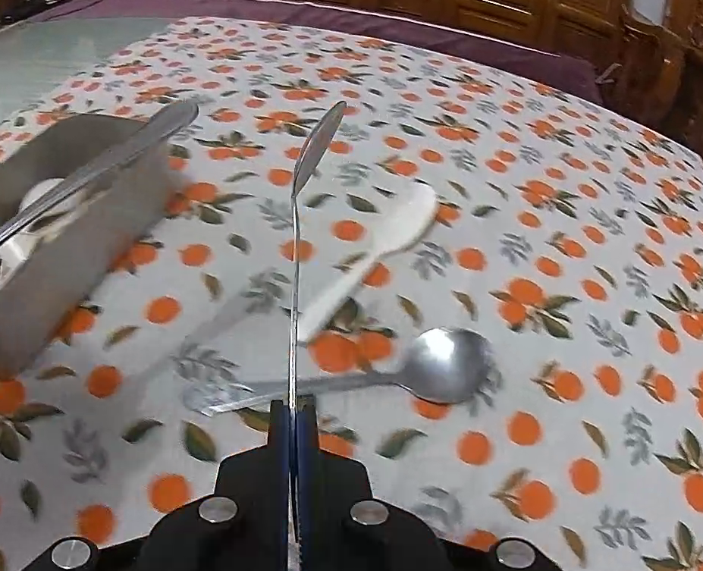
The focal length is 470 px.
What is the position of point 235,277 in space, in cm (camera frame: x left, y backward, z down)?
(7.2, -28.7, -0.5)

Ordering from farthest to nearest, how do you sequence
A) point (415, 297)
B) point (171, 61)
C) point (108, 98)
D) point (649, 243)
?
point (171, 61) → point (108, 98) → point (649, 243) → point (415, 297)

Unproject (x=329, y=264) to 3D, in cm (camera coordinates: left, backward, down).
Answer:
(1.4, -30.2, -1.4)

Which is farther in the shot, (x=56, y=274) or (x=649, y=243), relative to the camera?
(x=649, y=243)

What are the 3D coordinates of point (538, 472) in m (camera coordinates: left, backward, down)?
(-0.100, -0.217, 0.095)

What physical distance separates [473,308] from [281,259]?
0.127m

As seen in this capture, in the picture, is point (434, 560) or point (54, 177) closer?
point (434, 560)

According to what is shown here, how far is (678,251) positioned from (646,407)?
19.6 cm

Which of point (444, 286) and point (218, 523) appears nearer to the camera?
point (218, 523)

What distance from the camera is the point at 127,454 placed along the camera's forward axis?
201mm

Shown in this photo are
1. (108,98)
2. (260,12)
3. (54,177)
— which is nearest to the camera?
(54,177)

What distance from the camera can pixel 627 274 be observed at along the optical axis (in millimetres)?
329

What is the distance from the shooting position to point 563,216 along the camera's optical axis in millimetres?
366

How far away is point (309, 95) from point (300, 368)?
13.09 inches

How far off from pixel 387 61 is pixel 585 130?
0.862 feet

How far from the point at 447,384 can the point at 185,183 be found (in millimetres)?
251

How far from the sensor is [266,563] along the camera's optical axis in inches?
2.67

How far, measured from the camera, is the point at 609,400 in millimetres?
250

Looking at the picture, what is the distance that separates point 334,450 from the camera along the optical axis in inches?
8.58

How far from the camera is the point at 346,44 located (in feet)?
1.961

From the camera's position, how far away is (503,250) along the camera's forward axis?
32.8 centimetres

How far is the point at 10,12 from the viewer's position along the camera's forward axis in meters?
1.255

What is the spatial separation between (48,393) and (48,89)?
1.595ft
